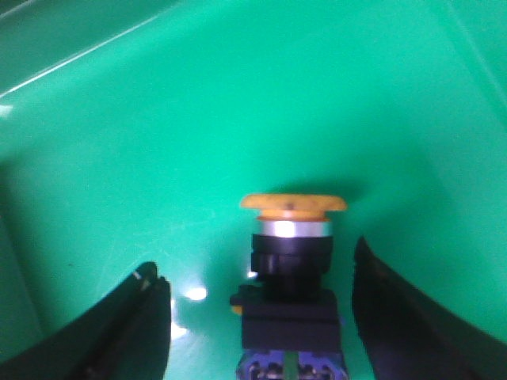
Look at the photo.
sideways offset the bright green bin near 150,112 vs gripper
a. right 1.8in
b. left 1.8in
b

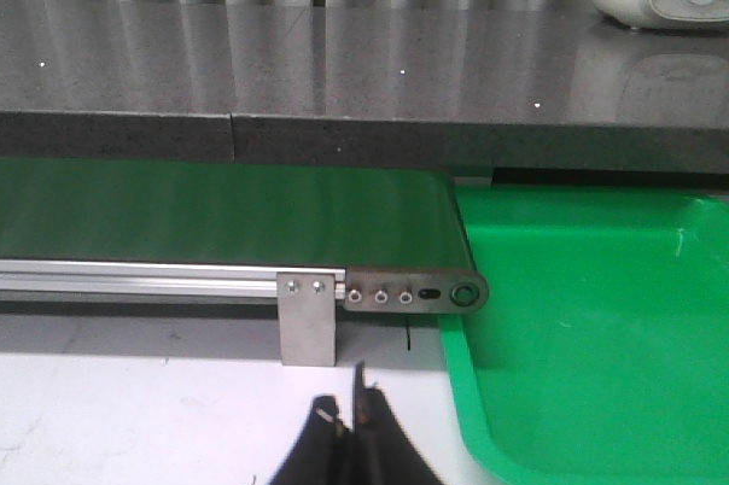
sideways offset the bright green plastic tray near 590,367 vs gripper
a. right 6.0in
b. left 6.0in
a

